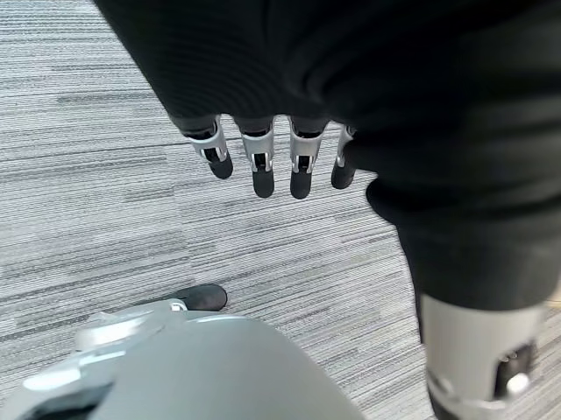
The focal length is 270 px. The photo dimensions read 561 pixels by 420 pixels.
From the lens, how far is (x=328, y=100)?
0.065 m

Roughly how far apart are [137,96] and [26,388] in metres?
0.547

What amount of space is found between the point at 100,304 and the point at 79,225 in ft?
0.481

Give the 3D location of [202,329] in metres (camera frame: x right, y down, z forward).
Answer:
(-0.056, 0.070, 0.184)

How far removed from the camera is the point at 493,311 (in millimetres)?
62

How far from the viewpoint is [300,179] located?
19.1 centimetres

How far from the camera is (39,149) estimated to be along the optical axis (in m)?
0.483

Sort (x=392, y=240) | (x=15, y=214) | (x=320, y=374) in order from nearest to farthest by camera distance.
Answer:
(x=320, y=374) < (x=15, y=214) < (x=392, y=240)

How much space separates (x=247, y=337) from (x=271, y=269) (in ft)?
1.380

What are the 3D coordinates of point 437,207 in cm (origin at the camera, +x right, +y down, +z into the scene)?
(3.3, -0.4, 5.9)

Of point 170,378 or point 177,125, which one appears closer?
point 177,125

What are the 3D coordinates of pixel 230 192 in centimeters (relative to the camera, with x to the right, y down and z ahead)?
(-12.2, -7.3, 59.1)

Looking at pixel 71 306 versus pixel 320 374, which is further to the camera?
pixel 71 306

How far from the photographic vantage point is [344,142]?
0.137 metres

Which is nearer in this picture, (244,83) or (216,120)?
(244,83)

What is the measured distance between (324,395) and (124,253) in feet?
1.560

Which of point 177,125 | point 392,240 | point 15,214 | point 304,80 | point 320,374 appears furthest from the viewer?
point 392,240

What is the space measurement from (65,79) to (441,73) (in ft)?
2.249

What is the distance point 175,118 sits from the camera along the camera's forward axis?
0.107 m

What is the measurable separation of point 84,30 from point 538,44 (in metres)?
0.744

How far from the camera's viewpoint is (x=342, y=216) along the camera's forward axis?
27.22 inches

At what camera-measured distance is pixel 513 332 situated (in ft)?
0.207

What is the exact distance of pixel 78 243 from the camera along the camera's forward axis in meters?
0.486
